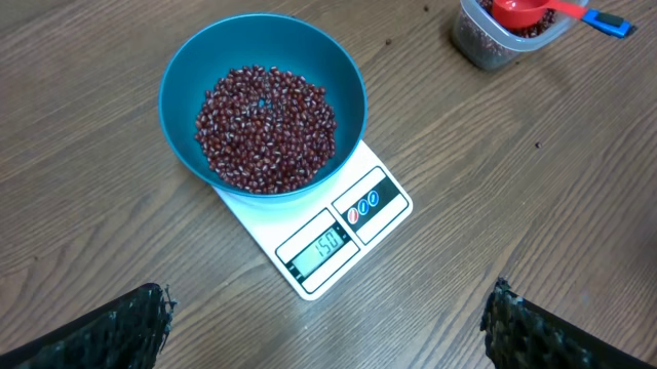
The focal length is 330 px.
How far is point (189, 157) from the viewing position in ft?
0.915

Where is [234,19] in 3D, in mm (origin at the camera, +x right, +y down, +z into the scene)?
(-82, -142, 284)

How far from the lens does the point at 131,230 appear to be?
0.325 meters

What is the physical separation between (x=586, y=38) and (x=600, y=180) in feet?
0.724

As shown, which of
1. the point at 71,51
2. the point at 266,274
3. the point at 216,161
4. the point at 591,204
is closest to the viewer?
the point at 216,161

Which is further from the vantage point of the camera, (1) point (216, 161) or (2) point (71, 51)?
(2) point (71, 51)

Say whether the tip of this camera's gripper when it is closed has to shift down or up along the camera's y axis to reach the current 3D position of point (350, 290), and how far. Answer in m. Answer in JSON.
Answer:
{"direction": "down", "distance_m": 0.072}

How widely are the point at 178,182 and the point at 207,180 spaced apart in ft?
0.380

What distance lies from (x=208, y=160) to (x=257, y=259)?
0.108 m

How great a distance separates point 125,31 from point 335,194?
311mm

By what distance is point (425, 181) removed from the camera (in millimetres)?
382

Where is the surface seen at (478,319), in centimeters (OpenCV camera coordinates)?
(15.6, 14.0, 34.6)

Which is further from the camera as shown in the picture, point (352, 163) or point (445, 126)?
point (445, 126)

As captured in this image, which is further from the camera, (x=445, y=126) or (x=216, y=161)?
(x=445, y=126)

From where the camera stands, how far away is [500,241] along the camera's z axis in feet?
1.227

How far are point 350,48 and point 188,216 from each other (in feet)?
0.911

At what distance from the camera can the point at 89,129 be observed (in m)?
0.347

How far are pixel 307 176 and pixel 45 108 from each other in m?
0.291

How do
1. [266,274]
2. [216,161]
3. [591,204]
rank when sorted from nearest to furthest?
[216,161] < [266,274] < [591,204]

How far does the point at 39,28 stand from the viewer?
37.1 centimetres

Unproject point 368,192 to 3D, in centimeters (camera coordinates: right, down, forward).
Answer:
(3.9, 0.7, 34.7)

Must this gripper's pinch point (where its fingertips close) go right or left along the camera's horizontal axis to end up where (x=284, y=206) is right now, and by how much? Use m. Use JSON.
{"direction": "left", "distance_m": 0.043}

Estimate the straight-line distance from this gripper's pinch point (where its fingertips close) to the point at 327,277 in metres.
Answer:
0.233

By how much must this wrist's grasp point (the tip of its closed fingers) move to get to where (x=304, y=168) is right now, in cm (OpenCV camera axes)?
(-2.3, -5.0, 21.4)

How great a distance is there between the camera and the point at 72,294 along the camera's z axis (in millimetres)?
302

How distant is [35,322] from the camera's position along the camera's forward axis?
0.959 feet

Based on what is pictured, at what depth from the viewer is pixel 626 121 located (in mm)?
447
